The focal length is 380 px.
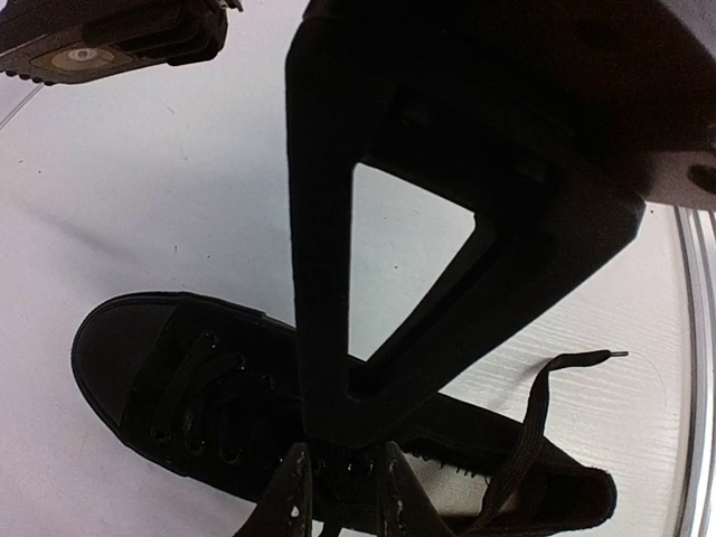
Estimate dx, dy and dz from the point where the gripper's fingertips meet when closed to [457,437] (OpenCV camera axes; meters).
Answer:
(0.041, 0.016, 0.037)

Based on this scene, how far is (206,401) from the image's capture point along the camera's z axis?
0.14 meters

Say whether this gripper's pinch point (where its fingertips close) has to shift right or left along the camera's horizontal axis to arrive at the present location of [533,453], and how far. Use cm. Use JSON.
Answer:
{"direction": "right", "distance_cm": 7.0}

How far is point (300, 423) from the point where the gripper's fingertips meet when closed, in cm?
4.1

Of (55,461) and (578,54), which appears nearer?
(578,54)

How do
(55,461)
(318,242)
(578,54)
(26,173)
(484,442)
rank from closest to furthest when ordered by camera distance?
(578,54), (318,242), (484,442), (55,461), (26,173)

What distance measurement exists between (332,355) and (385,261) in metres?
0.16

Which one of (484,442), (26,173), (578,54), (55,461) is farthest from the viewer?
(26,173)

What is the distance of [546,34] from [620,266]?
10.59 inches

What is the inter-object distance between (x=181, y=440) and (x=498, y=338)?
0.13 metres

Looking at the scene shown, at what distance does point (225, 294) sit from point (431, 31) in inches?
7.65

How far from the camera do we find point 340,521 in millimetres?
116

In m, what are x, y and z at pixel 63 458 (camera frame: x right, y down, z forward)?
(-0.164, 0.113, 0.156)

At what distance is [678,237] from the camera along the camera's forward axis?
0.25 metres

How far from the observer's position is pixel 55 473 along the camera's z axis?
0.15 meters

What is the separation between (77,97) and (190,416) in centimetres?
37.0

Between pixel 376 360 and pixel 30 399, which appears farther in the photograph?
pixel 30 399

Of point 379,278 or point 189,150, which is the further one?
point 189,150

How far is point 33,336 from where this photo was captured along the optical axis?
18.9cm

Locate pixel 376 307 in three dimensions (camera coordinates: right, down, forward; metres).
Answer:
(0.016, 0.026, 0.213)

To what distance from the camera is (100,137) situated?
277 millimetres

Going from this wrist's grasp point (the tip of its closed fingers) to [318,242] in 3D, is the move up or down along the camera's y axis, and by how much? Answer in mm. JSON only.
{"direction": "up", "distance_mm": 55}

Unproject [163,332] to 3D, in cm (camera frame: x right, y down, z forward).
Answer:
(-8.3, 3.2, 15.5)

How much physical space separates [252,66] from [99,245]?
21.7 centimetres

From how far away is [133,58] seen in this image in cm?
6.7

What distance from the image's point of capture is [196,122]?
0.28 meters

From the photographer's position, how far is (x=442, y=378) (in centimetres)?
7.4
